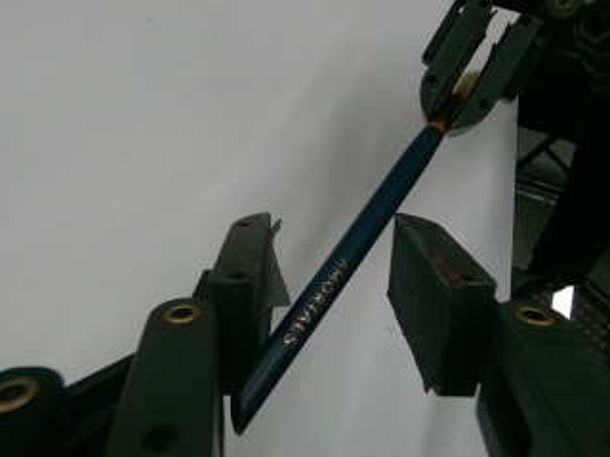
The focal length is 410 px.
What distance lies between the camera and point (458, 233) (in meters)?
0.24

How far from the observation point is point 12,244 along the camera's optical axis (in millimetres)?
194

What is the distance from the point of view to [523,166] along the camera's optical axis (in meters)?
1.20

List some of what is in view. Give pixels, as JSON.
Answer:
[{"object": "handle", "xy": [365, 229]}]

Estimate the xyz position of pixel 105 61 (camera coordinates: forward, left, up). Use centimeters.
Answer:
(30.0, 14.8, 12.4)

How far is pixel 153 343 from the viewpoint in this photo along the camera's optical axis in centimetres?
6.3

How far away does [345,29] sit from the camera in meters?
0.37

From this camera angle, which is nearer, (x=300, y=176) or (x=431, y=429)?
(x=431, y=429)

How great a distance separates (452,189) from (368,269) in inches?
3.50

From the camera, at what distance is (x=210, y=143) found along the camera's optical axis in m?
0.26

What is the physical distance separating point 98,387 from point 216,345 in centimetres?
2.1

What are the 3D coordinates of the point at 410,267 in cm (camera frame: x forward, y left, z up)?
(9.3, -2.4, -0.9)

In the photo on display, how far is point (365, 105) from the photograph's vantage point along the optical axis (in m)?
0.30

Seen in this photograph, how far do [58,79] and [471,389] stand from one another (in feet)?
1.04

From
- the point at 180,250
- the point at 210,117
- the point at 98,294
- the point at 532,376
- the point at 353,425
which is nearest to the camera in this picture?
the point at 532,376

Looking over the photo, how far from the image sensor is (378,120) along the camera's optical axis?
292 mm

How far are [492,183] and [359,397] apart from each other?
16.9 centimetres

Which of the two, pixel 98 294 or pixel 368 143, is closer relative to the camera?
pixel 98 294
